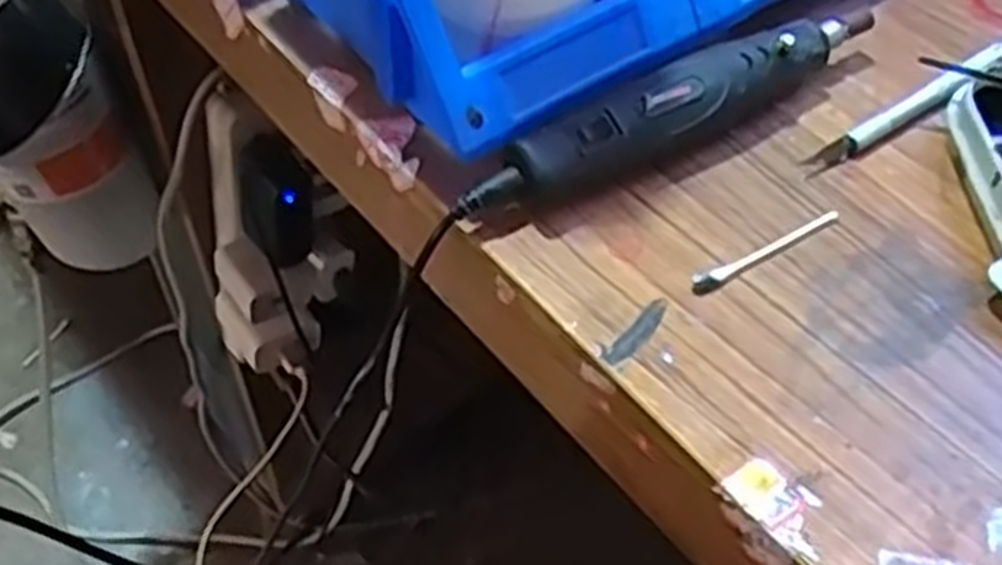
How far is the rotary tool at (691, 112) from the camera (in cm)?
37.5
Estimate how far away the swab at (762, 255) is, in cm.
35.2
